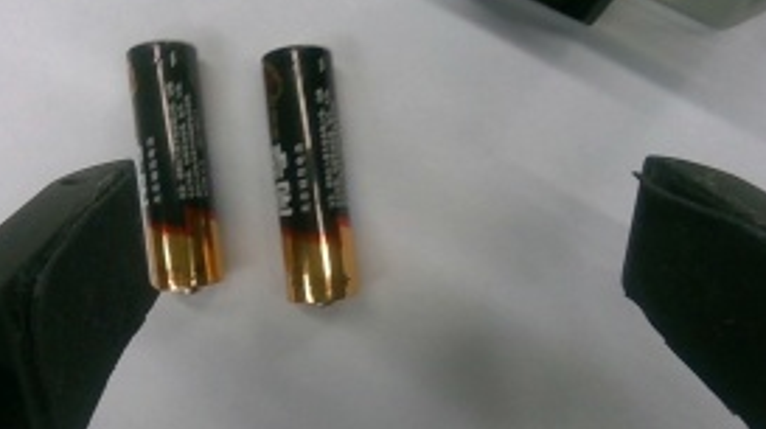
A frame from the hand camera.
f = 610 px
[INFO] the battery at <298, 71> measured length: 5 cm
